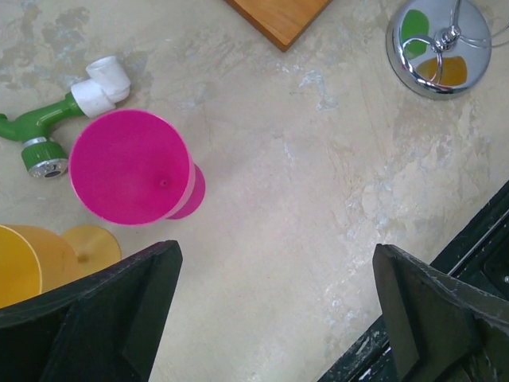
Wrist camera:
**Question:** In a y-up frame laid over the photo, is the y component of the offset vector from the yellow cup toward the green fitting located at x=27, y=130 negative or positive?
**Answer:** Positive.

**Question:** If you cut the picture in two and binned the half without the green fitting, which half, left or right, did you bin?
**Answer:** Right.

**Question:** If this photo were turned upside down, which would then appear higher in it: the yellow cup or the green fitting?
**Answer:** The yellow cup.

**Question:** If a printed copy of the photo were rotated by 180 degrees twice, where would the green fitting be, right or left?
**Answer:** Left.

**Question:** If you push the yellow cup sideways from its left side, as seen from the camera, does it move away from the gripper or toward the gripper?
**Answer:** Toward the gripper.

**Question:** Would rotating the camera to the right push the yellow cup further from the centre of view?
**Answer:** Yes.

